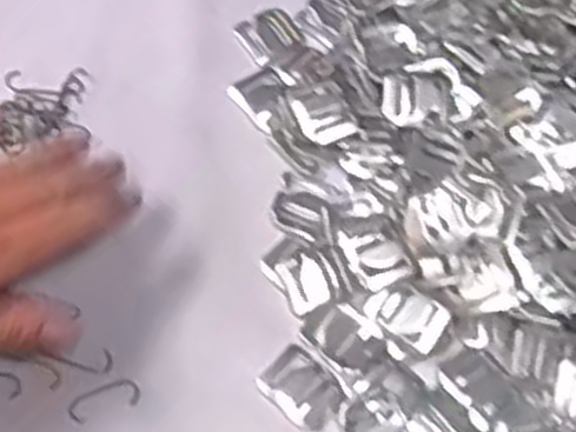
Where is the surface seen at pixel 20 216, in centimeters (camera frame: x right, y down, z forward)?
(-11.1, 0.1, 37.9)

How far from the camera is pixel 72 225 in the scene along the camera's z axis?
39.9 centimetres

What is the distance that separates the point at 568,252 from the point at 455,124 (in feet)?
0.28

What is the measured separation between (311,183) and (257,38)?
0.306ft

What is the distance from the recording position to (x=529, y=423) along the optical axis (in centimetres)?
48.7

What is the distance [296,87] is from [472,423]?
0.19 meters

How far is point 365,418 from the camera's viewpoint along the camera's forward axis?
0.47m

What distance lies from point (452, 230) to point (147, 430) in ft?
0.59

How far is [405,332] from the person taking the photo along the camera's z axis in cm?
48.3

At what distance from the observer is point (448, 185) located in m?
0.50

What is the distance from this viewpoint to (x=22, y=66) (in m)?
0.49

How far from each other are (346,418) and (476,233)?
0.11 m

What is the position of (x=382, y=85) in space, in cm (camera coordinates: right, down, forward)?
(4.9, -7.1, 51.4)

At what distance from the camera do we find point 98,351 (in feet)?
1.46

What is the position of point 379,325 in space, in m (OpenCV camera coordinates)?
(0.042, 0.052, 0.484)

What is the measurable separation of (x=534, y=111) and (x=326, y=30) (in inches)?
4.66

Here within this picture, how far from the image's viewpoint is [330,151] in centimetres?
50.9

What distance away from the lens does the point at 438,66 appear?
1.716 ft
